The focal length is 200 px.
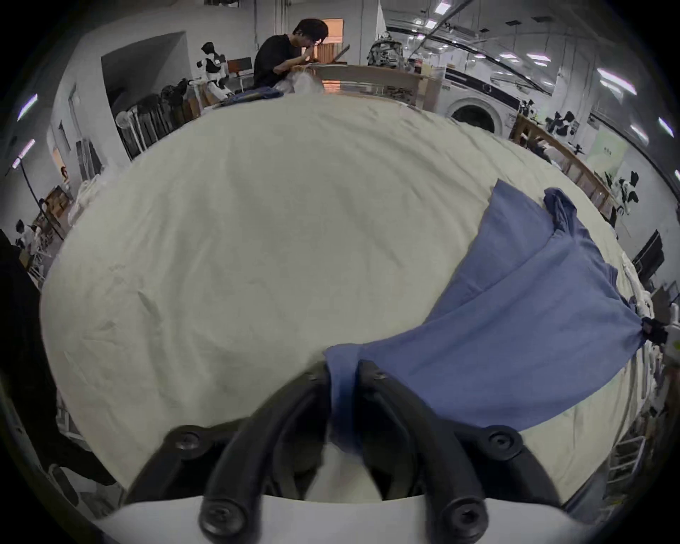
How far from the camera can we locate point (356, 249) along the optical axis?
16.7cm

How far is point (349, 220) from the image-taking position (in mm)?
184

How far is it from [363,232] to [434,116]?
2.385 ft

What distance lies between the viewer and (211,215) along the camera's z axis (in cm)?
18.1

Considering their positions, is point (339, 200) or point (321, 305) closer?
point (321, 305)

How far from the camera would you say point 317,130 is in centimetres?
31.2

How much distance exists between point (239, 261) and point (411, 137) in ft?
1.274

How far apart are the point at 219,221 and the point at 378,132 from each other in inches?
13.08

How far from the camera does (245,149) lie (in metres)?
0.264

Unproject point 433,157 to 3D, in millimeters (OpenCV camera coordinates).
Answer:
(159, -196, 285)

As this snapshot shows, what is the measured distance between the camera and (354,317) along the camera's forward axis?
14.0 cm

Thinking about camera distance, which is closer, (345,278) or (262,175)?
(345,278)

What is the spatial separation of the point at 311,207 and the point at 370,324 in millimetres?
124

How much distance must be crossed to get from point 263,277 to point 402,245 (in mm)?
121

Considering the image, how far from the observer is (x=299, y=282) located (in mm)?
149

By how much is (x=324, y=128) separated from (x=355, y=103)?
0.366 metres

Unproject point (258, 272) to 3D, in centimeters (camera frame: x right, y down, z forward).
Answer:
(-6.4, 0.0, 15.0)

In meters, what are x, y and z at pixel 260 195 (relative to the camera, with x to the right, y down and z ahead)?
(-0.086, -0.083, 0.198)

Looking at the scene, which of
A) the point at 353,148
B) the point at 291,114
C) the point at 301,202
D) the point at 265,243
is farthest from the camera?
the point at 291,114

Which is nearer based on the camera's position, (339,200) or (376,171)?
(339,200)

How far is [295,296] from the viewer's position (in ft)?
0.470

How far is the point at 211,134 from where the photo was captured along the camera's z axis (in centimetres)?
33.2

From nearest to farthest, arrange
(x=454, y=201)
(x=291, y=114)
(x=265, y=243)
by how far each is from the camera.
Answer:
(x=265, y=243)
(x=454, y=201)
(x=291, y=114)
